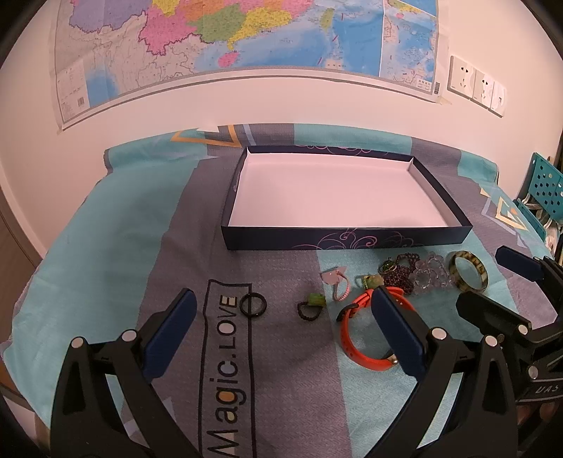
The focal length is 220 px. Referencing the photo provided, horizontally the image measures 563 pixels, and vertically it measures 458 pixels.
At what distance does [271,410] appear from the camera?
0.351 ft

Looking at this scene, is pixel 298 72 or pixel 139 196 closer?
pixel 139 196

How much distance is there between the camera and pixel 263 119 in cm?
37.2

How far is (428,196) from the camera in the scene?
0.29 metres

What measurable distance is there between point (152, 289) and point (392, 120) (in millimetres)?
487

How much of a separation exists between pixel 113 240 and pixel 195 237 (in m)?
0.12

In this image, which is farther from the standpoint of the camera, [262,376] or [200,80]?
[200,80]

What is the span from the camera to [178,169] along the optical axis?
0.34 meters

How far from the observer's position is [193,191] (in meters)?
0.28

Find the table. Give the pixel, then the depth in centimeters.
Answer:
(106, 218), 24.2 centimeters

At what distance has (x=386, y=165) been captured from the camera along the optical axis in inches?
13.31

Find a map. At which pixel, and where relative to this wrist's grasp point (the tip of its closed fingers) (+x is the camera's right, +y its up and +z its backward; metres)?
(246, 46), offset (-0.063, 0.349, -0.143)

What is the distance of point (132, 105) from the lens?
0.32 metres

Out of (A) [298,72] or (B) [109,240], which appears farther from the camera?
(A) [298,72]

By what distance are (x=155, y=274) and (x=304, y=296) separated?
0.481ft

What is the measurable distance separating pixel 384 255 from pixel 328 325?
0.10 meters

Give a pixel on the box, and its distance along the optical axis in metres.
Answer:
[345, 238], 0.201 metres

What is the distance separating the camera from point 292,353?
0.14m

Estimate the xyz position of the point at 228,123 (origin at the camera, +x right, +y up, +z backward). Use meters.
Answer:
(-0.106, 0.200, -0.374)

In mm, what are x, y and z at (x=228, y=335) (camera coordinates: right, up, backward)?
(-42, -83, -148)
